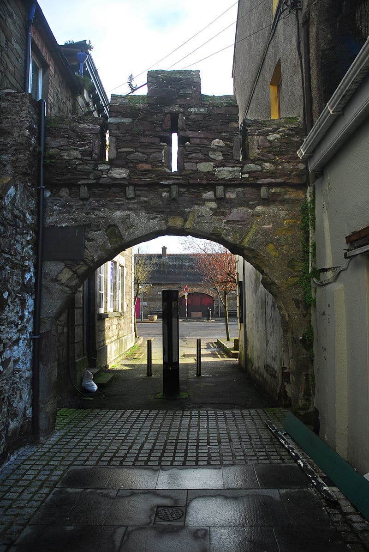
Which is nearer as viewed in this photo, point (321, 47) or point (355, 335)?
point (355, 335)

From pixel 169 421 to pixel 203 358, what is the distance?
21.9 ft

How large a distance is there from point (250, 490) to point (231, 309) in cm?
3287

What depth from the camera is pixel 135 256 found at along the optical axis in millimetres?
25422

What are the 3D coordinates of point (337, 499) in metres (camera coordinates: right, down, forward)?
(1.25, 1.82, 3.17)

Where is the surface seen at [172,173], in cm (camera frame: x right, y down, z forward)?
(-15, -130, 497)

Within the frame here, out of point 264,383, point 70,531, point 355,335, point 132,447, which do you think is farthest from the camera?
point 264,383

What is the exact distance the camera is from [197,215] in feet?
16.3

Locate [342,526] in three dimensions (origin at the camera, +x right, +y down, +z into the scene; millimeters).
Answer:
(1151, 1819, 2826)

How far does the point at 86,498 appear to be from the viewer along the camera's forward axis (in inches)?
129

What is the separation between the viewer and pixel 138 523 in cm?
291

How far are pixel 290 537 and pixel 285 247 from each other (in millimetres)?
3175

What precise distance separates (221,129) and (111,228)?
6.39 feet

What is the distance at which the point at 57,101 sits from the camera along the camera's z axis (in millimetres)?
7215

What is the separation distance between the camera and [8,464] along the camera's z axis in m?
3.89

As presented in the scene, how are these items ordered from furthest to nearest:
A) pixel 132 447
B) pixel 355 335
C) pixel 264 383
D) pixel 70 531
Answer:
pixel 264 383 > pixel 132 447 > pixel 355 335 > pixel 70 531

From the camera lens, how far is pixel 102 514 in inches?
120

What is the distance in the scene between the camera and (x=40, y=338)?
469cm

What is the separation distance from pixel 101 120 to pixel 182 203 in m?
1.53

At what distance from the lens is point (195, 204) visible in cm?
498

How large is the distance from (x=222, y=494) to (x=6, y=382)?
2395 millimetres

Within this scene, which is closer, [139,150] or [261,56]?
[139,150]

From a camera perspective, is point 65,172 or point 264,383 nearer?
point 65,172
